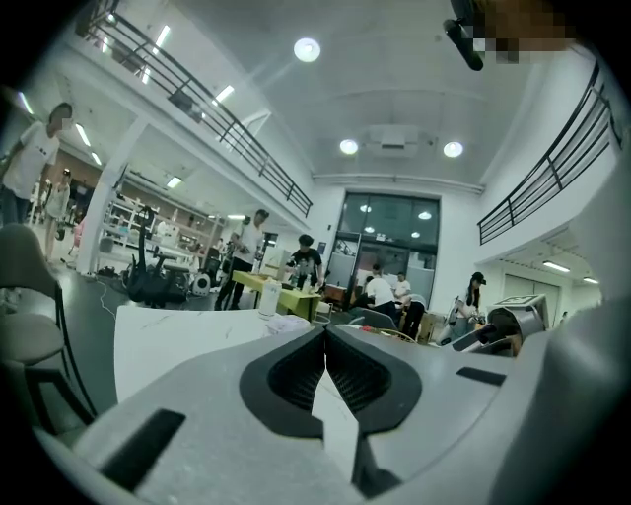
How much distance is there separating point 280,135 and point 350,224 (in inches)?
151.75

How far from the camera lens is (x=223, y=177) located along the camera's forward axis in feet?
8.71

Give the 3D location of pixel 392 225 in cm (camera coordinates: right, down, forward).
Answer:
(257.0, -98.5, 493.2)

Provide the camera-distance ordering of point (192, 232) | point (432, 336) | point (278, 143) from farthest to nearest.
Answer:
1. point (278, 143)
2. point (432, 336)
3. point (192, 232)

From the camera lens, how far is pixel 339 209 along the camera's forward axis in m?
5.47

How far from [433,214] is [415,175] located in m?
1.54

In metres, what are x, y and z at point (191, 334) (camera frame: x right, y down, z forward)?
(-0.378, 0.241, 0.327)

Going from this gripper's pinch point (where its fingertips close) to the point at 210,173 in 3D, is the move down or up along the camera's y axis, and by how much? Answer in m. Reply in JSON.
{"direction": "up", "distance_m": 1.749}

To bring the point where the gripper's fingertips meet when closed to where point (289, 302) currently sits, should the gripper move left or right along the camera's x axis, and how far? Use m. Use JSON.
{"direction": "left", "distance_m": 0.340}

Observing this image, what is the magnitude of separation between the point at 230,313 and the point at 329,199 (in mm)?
5708

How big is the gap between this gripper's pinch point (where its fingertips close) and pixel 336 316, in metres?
4.15

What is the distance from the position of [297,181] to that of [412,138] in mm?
3993

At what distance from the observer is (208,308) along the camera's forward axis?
6.614 ft

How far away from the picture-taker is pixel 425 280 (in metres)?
4.19

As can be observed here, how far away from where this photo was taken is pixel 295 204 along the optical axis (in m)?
5.01

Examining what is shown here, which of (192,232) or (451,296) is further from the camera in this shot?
(451,296)

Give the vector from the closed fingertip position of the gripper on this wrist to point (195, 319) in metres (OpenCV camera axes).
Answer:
(-0.452, 0.182, 0.307)

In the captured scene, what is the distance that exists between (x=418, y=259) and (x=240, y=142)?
20.079ft

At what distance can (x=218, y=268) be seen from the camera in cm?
296.5

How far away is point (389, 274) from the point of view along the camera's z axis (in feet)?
15.16

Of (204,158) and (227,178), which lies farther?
(227,178)

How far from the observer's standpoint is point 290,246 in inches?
225.69

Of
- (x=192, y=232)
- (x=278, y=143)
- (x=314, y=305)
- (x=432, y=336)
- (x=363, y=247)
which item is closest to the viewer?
(x=314, y=305)

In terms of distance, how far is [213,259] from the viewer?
9.310ft

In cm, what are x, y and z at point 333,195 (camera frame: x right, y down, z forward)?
(53.9, -228.0, 568.4)

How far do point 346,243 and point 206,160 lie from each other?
467.6 cm

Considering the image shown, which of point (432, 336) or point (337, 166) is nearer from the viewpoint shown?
point (432, 336)
